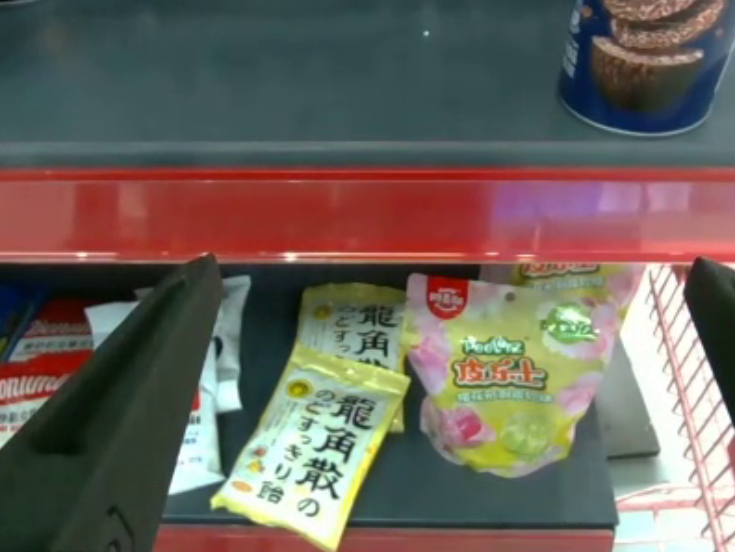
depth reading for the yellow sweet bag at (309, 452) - 594 mm
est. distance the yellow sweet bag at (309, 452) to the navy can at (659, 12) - 493 mm
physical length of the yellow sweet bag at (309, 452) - 180 mm
